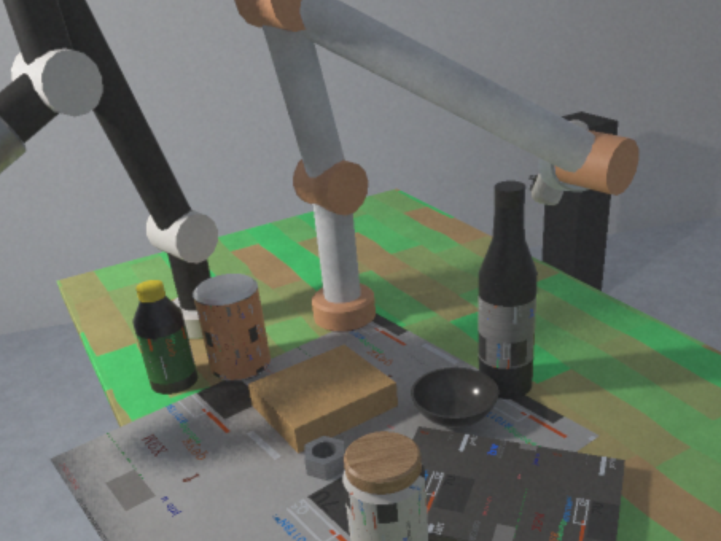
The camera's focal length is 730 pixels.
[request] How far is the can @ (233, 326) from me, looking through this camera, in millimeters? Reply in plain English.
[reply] The distance between the lens and the can @ (233, 326) is 823 mm.
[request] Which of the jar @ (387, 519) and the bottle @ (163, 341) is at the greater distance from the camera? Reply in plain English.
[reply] Of the jar @ (387, 519) and the bottle @ (163, 341), the one with the larger depth is the bottle.
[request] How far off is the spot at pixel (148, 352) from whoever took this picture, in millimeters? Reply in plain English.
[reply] The spot at pixel (148, 352) has a depth from the camera of 823 mm.
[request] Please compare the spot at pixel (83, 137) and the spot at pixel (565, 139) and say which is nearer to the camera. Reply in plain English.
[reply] Of the spot at pixel (83, 137) and the spot at pixel (565, 139), the lower depth value goes to the spot at pixel (565, 139).
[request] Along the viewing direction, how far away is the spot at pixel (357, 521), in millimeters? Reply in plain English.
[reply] In camera coordinates, the spot at pixel (357, 521) has a depth of 509 mm.
